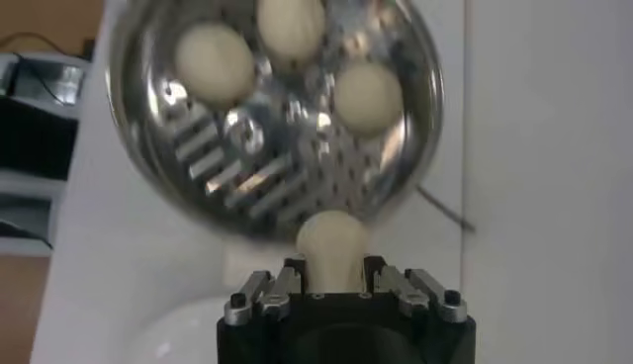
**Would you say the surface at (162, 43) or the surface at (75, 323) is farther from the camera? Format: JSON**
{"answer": "surface at (75, 323)"}

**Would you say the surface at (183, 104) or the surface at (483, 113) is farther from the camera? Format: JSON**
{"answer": "surface at (483, 113)"}

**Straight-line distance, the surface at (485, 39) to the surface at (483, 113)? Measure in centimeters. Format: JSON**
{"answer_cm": 14.1}

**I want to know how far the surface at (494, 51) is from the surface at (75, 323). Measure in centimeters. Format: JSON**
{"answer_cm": 77.4}

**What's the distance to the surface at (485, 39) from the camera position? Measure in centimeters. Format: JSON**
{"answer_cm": 58.5}

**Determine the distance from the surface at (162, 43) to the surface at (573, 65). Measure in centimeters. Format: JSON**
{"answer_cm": 71.3}

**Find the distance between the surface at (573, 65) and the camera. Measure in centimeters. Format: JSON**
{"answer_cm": 61.8}

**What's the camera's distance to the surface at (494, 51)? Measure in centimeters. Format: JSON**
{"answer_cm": 58.3}

